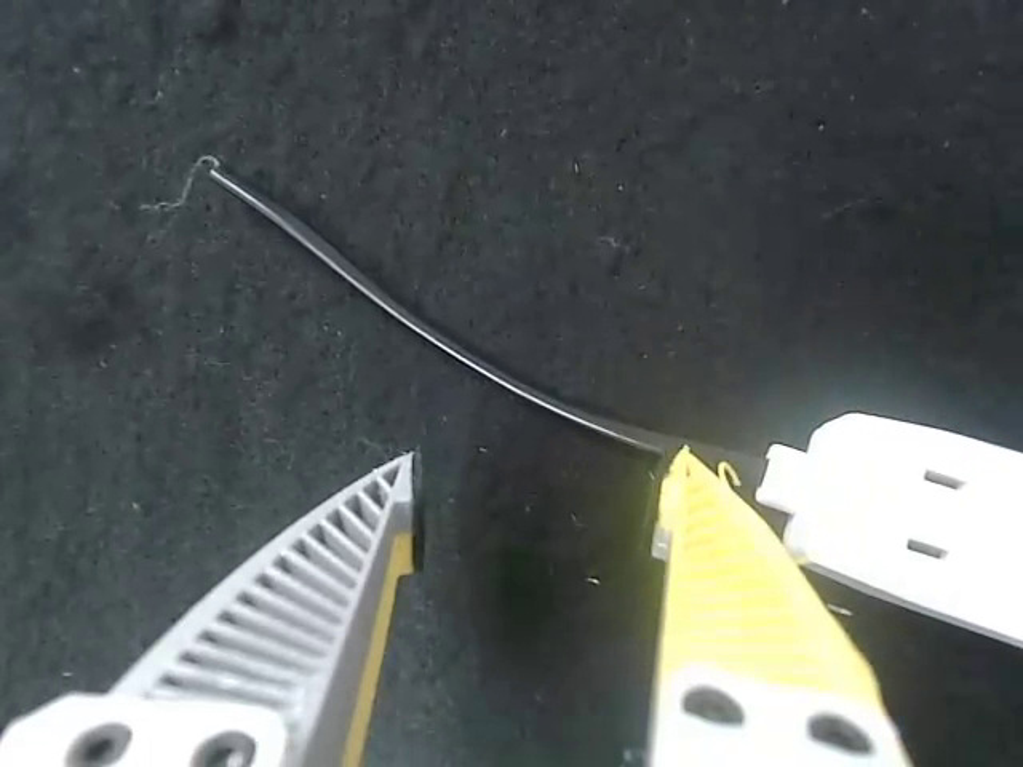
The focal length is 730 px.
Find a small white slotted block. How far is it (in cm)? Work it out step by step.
Pixel: (903, 510)
Opposite edges: (879, 597), (935, 429)
Size in pixels = sqrt((935 - 879)^2 + (597 - 429)^2) = 177 px
True size: about 2.9 cm
Distance = focal length * true size / size in pixels = 730 * 2.9 / 177 = 12.0 cm
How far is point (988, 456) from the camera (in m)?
0.117
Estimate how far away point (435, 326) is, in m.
0.152
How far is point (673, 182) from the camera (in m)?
0.155
